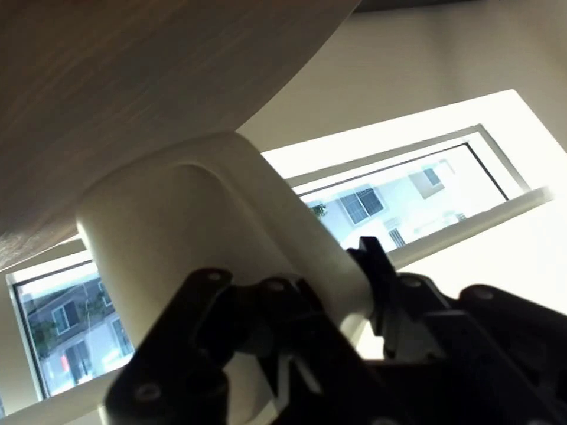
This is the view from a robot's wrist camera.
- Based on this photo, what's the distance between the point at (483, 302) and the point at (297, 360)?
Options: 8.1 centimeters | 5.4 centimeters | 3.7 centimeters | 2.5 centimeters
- 5.4 centimeters
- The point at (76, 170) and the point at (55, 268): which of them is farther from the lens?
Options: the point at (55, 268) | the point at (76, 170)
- the point at (55, 268)
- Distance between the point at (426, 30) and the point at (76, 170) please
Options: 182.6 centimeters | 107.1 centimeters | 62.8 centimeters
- 107.1 centimeters
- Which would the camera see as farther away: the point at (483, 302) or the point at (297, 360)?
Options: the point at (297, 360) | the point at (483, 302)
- the point at (483, 302)
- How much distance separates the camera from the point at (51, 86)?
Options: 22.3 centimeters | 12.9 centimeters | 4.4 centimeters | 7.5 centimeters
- 22.3 centimeters
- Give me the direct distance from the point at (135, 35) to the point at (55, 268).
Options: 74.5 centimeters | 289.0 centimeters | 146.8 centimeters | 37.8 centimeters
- 74.5 centimeters
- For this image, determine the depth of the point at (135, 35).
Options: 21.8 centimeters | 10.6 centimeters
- 21.8 centimeters
